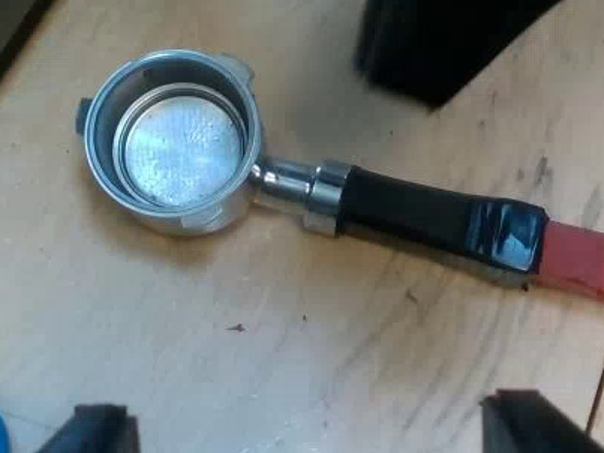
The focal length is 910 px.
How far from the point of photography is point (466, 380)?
0.311 m

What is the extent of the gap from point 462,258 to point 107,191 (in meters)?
0.125

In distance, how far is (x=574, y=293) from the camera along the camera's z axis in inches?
12.86

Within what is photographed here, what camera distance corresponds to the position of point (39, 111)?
0.348 m

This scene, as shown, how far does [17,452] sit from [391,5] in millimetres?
185

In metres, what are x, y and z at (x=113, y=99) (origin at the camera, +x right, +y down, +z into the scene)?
(-0.064, -0.043, 0.311)

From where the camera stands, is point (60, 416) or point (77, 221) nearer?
point (60, 416)

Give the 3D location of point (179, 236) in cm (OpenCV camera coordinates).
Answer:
(-4.4, 0.4, 32.8)

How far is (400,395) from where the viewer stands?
307 mm

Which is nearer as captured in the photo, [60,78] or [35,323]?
[35,323]

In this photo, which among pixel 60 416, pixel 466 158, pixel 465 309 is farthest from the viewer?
pixel 466 158

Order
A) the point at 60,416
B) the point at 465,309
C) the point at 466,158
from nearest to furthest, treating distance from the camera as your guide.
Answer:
the point at 60,416
the point at 465,309
the point at 466,158

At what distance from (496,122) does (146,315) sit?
0.511 ft

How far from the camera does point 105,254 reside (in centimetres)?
32.3

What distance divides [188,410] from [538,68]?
0.647ft

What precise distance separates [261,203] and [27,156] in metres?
0.089

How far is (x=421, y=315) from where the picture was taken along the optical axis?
0.321 meters

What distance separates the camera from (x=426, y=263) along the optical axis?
0.330m

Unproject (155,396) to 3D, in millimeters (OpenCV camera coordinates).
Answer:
(-49, 57, 301)

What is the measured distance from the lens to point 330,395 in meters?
0.305

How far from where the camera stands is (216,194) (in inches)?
11.86

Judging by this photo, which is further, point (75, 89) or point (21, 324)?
point (75, 89)

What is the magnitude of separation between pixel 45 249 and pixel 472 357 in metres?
0.155
